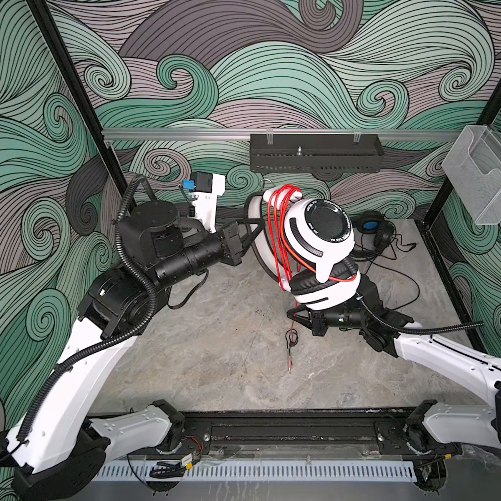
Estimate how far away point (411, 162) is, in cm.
109.0
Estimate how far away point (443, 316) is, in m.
0.977
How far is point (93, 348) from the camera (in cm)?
35.9
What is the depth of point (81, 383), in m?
0.361
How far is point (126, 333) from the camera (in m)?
0.357
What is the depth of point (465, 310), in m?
1.048
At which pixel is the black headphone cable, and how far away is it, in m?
(413, 244), 1.173 m
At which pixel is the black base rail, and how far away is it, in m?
(388, 431), 0.748 m
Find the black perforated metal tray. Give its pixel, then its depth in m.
(346, 153), 0.992 m
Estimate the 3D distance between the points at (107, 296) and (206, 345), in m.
0.588
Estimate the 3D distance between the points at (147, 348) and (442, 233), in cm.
114.9
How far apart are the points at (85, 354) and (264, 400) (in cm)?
57.7
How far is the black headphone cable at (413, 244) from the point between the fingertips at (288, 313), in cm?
67.7
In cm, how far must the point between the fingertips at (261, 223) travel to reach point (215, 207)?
10.4
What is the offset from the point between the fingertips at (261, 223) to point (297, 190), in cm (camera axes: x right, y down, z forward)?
5.3, -3.9, -9.8
